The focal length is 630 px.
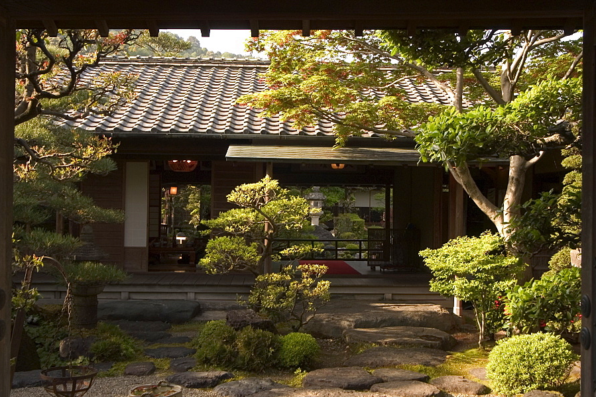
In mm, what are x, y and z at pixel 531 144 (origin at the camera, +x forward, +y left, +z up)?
(5665, -2092, 487)

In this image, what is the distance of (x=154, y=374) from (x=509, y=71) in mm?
5716

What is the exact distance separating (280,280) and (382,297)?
10.6 feet

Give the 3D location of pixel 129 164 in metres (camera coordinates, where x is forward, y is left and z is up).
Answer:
(11.77, 3.12, 0.63)

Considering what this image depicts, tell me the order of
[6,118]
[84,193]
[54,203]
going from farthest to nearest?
[84,193], [54,203], [6,118]

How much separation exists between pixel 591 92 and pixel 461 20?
0.72m

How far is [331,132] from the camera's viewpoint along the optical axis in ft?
38.4

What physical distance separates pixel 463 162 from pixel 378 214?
16.9 m

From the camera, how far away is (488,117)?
18.0ft

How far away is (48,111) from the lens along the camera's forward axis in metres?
7.32

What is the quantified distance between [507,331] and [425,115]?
3.43 m

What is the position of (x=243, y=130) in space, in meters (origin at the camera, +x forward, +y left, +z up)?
(11.21, 0.96, 1.21)

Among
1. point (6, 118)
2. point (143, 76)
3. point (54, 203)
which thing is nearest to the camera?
point (6, 118)

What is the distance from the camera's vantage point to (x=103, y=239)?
11.9 metres

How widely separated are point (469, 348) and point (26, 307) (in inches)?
221

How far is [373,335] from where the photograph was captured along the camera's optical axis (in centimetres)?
856

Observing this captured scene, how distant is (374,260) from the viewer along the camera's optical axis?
44.5ft

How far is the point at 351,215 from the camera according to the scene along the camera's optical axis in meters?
21.7

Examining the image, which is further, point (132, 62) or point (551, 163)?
point (132, 62)

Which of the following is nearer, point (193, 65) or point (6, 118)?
point (6, 118)

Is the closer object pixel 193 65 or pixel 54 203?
pixel 54 203

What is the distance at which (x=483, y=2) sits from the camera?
3.03 m

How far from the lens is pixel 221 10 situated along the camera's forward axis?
304cm
